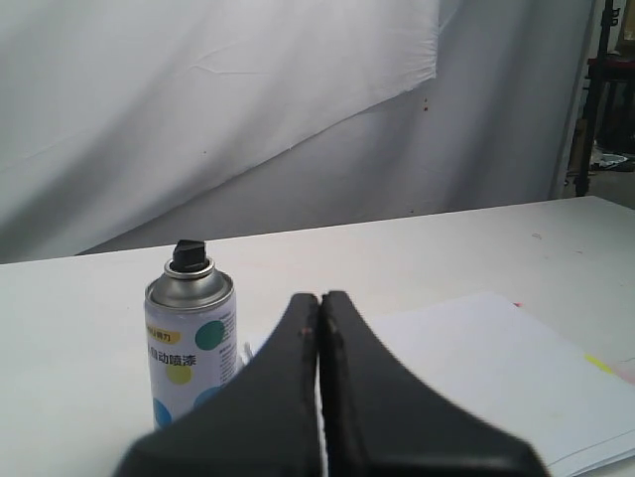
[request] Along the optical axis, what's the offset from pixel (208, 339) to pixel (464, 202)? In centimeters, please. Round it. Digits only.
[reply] 86
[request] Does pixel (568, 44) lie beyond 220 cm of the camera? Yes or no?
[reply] no
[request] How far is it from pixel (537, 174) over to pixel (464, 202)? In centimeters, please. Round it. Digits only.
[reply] 23
